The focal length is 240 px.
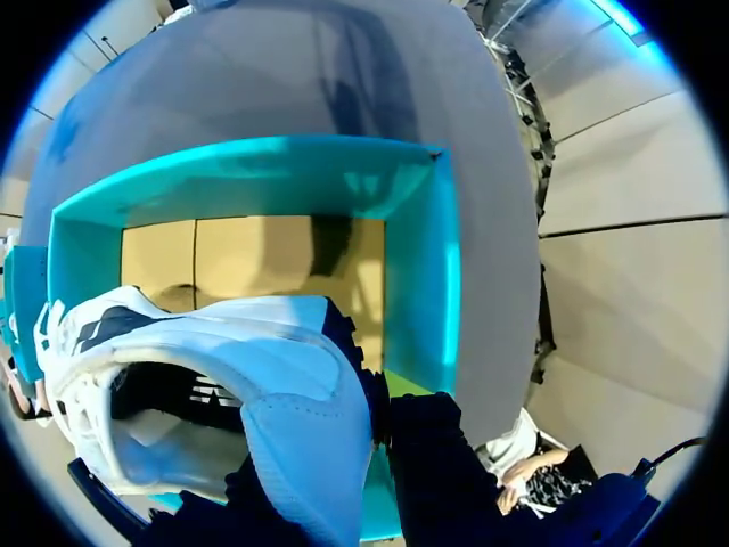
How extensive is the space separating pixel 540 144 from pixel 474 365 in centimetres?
167.7

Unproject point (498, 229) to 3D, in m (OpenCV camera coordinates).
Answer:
(0.176, -0.064, 0.274)

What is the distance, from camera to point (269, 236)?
23.4 centimetres

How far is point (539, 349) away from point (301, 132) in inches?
63.58

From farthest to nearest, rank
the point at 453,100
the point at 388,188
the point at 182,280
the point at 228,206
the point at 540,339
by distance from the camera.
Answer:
the point at 540,339
the point at 453,100
the point at 182,280
the point at 228,206
the point at 388,188

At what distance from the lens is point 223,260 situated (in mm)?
227

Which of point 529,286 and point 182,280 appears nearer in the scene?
point 182,280

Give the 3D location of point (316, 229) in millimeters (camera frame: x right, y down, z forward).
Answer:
(-48, -51, 240)

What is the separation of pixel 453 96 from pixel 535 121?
5.649 ft

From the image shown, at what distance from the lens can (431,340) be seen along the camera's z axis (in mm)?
134

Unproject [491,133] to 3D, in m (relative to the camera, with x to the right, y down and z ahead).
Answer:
(0.191, -0.216, 0.273)

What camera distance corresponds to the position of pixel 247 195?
0.169 m

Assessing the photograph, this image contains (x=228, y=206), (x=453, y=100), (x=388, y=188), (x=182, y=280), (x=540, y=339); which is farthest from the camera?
(x=540, y=339)

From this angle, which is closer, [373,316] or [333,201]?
[333,201]

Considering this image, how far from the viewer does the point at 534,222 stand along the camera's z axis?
0.284m

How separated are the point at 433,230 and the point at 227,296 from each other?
214 millimetres

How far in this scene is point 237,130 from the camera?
0.750 ft

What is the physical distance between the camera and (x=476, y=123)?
0.883 ft

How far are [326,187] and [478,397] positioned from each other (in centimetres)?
31.5

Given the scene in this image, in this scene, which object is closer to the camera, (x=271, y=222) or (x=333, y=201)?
(x=333, y=201)

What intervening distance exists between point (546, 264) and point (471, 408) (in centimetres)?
113.7

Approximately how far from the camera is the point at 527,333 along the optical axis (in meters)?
0.285

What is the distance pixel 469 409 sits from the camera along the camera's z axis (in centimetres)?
27.4
